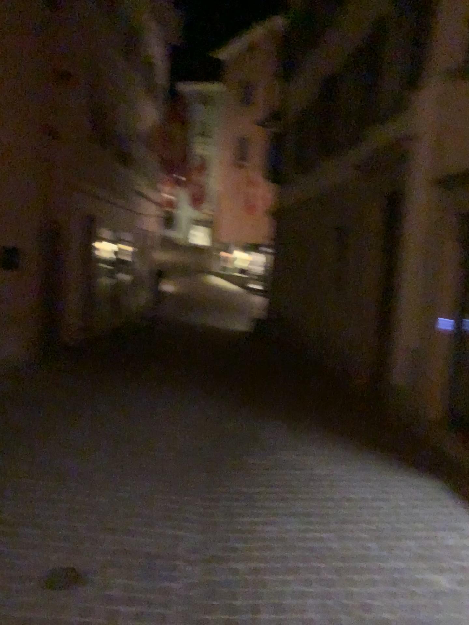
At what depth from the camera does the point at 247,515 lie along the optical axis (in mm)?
3385

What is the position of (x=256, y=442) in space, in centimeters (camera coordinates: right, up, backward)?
(21, -125, -479)

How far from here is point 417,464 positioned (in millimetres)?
4297

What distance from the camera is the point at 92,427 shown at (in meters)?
4.90

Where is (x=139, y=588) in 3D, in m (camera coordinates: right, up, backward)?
(-0.46, -1.39, -2.57)

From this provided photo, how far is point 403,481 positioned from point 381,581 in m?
1.36

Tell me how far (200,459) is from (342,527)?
1470 millimetres

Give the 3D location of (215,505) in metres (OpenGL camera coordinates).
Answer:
(-0.12, -1.34, -3.51)

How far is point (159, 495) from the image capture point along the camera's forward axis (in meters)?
3.62

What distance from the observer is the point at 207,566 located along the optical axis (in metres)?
2.80

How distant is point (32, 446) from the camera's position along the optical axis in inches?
171

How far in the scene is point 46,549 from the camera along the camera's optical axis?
9.37ft

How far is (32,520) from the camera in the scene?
316 cm

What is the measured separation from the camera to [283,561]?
2857 mm
